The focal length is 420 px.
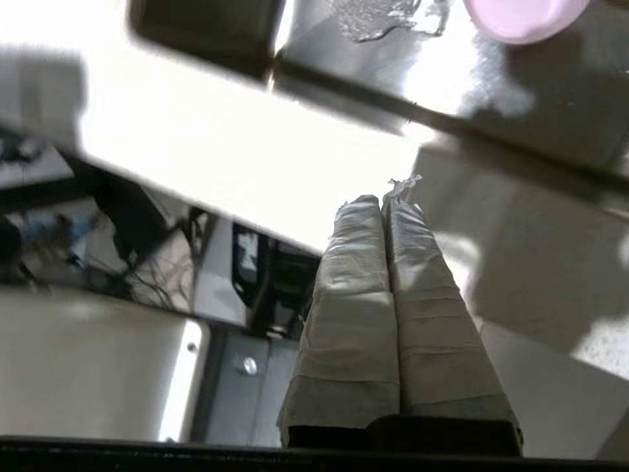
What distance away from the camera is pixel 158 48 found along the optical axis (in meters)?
0.33

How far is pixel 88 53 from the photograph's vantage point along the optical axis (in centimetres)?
33.3

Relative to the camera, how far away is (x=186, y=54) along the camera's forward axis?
0.33 metres

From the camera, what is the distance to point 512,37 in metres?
0.42

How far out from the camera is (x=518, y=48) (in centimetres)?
43.5

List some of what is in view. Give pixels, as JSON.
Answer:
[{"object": "pink bowl", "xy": [521, 16]}]

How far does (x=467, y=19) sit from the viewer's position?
0.44 m

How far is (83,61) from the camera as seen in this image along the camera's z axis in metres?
0.34
